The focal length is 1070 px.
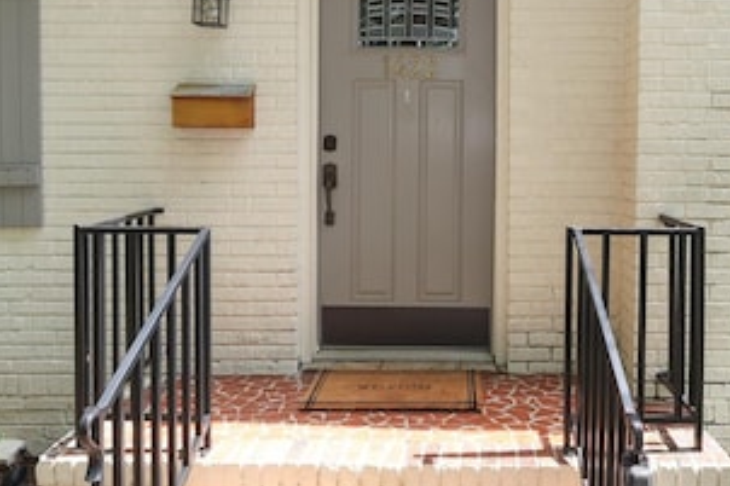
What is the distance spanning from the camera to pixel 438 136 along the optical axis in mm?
5808

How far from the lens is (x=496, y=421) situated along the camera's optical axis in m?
4.64

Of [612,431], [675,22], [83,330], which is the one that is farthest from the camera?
[675,22]

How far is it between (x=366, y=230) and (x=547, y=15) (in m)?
1.49

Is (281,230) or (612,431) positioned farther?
(281,230)

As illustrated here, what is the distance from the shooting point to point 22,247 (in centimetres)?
547

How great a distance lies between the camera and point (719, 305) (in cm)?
491

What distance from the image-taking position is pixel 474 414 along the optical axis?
4.75m

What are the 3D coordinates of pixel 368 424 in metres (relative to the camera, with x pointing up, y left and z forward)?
(-0.78, -0.02, 4.61)

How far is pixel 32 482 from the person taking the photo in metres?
5.08

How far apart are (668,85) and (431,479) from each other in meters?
2.16

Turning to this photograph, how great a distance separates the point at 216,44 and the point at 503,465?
2653 mm

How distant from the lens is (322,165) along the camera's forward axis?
229 inches

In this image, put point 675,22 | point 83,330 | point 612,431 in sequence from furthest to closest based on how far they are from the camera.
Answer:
point 675,22 > point 83,330 > point 612,431

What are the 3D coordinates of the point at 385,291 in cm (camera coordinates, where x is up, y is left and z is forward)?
(-27, -11, 588)

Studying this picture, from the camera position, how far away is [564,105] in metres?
5.42

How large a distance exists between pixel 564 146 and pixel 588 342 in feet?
6.28

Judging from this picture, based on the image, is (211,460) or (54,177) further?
(54,177)

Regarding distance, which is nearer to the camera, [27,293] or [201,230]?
[201,230]

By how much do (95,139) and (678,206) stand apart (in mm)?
2887

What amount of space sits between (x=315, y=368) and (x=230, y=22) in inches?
72.5

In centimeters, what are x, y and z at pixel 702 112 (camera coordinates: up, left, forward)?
(60, -154, 489)

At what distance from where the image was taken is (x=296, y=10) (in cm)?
545
